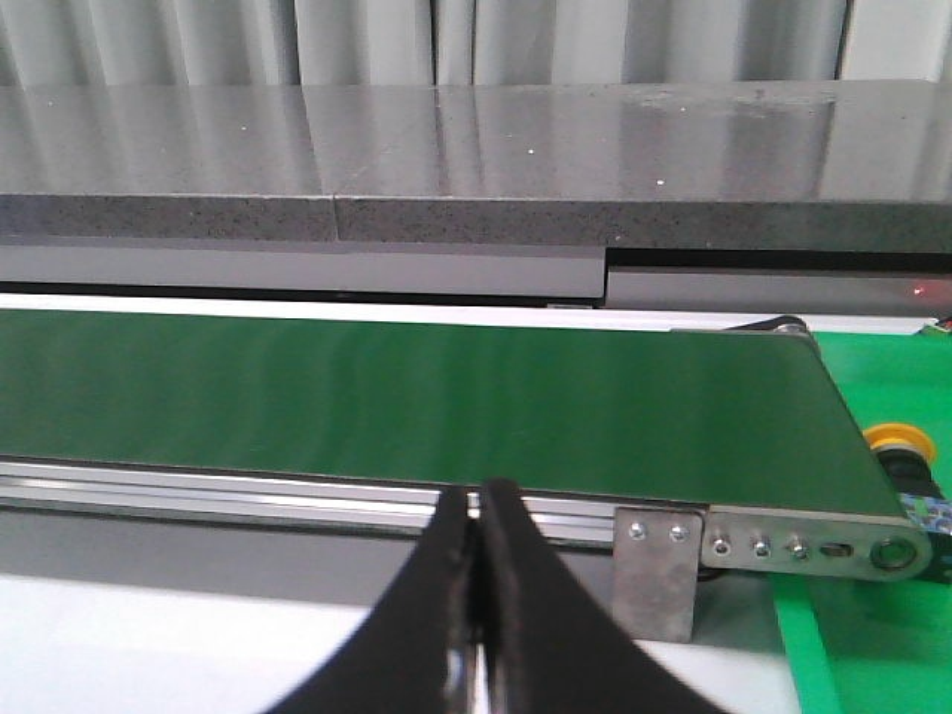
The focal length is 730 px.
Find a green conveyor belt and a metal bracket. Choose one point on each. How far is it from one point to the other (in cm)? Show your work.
Green conveyor belt: at (417, 394), depth ≈ 36.7 cm
Metal bracket: at (656, 573), depth ≈ 29.9 cm
Difference across the image ≈ 12.3 cm
Depth difference = 36.7 − 29.9 = 6.8 cm
Distance = √(difference across the image² + depth difference²) = √(12.3² + 6.8²) = 14.1 cm
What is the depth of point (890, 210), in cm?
53.3
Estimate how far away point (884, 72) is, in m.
1.033
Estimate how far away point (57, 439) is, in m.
0.340
